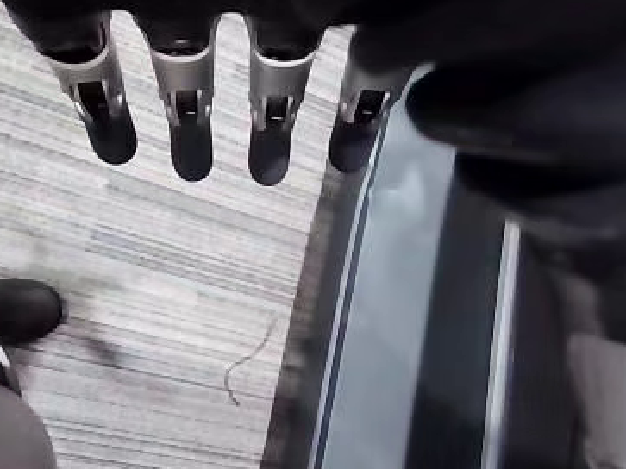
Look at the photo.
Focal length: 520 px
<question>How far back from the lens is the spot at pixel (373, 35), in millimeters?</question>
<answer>74mm</answer>
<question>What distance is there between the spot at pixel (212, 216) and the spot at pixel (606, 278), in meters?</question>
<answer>0.571m</answer>
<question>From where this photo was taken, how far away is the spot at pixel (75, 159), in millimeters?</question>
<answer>566mm</answer>
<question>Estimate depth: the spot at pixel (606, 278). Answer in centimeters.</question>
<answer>7.8cm</answer>
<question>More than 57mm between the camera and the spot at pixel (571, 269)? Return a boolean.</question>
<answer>true</answer>
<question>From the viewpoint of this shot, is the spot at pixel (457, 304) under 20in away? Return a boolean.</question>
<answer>false</answer>
